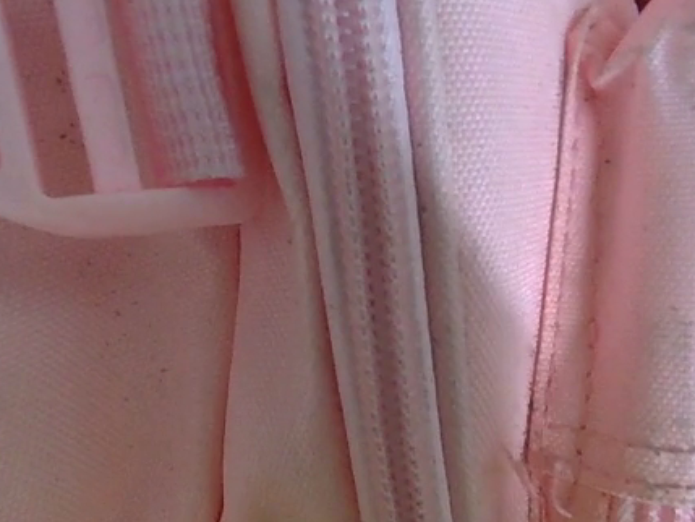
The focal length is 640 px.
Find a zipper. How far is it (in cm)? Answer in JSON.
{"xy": [339, 7], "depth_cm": 6.9}
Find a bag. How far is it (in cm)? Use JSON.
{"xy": [336, 265], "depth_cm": 7.9}
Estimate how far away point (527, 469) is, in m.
0.104
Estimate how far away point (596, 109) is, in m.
0.105
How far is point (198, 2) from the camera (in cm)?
7.2
